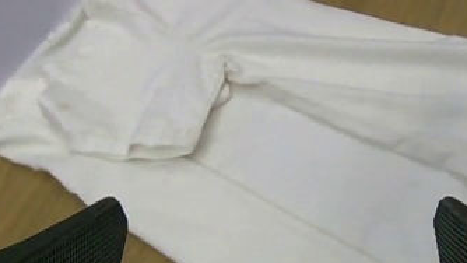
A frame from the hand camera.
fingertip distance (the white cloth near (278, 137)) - 32 centimeters
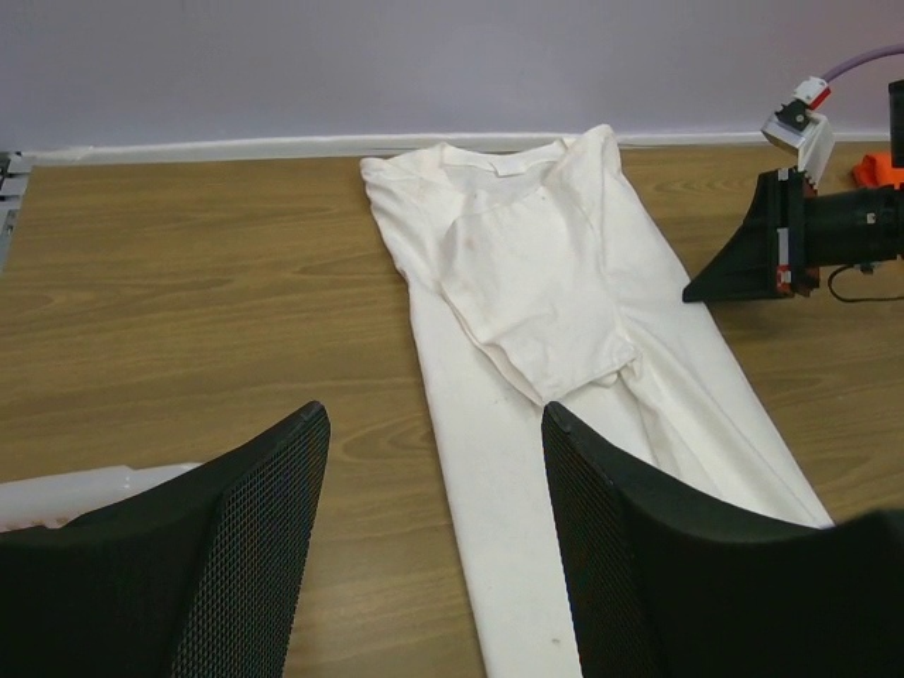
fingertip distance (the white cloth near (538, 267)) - 38 centimeters
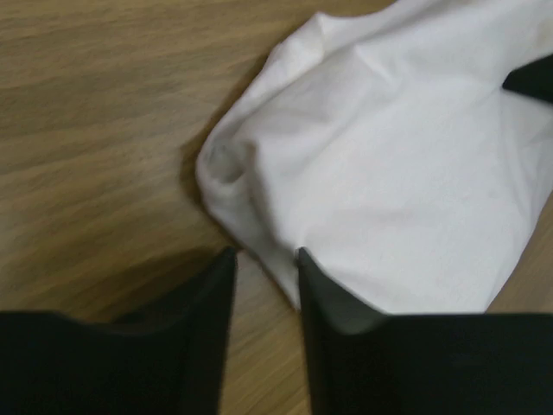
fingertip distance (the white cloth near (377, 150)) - 9 centimeters
